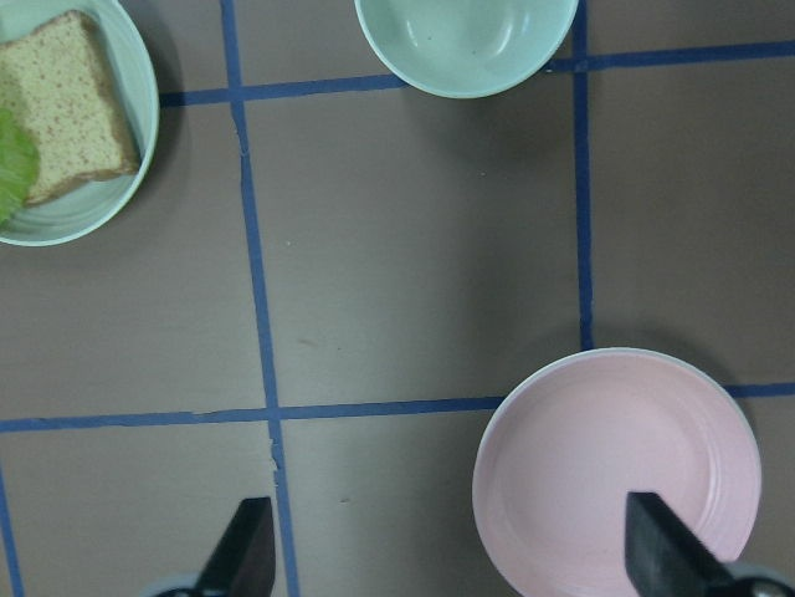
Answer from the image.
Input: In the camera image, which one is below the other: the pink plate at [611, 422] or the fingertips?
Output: the fingertips
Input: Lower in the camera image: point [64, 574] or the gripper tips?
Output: point [64, 574]
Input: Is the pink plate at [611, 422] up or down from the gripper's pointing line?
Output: down
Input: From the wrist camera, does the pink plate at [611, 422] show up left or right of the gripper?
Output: right
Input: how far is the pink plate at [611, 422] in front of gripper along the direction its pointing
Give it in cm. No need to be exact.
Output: approx. 26 cm
